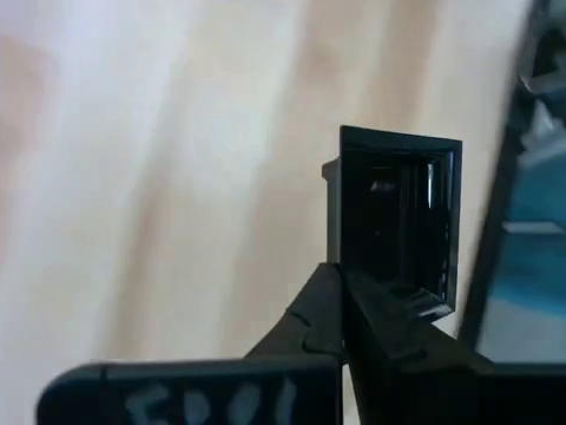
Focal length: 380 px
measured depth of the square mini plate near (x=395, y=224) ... 0.13 m.
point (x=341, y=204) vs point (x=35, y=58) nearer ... Point (x=341, y=204).
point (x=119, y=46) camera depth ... 0.16 m.
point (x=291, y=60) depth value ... 0.18 m.
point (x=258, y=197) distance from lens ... 0.18 m.
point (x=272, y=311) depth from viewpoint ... 0.18 m.
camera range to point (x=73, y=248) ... 0.16 m.
